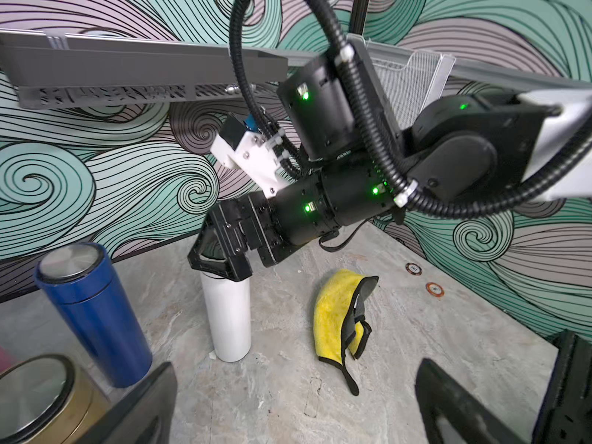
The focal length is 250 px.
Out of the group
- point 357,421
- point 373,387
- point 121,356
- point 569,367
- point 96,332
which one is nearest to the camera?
point 96,332

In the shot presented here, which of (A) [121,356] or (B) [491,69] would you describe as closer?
(A) [121,356]

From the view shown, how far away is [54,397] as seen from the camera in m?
0.181

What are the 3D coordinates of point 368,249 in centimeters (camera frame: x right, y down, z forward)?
(20.2, 7.3, 69.4)

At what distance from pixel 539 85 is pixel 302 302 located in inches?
23.32

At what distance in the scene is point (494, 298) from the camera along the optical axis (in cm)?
64.7

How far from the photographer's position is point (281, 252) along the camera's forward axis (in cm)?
24.3

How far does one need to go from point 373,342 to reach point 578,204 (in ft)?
1.558

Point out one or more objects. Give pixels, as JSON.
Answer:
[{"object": "black corrugated cable", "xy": [362, 115]}]

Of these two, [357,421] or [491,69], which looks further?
[491,69]

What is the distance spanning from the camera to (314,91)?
18.2 centimetres

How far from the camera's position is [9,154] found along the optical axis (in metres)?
0.418

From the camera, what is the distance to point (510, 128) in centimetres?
16.2

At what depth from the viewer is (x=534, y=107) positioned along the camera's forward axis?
15.6cm

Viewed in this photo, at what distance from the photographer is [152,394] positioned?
0.077 m

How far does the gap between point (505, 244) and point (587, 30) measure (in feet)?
1.282

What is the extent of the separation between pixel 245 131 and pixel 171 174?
420 millimetres

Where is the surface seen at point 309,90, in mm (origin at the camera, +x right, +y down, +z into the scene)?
(9, -89, 183)
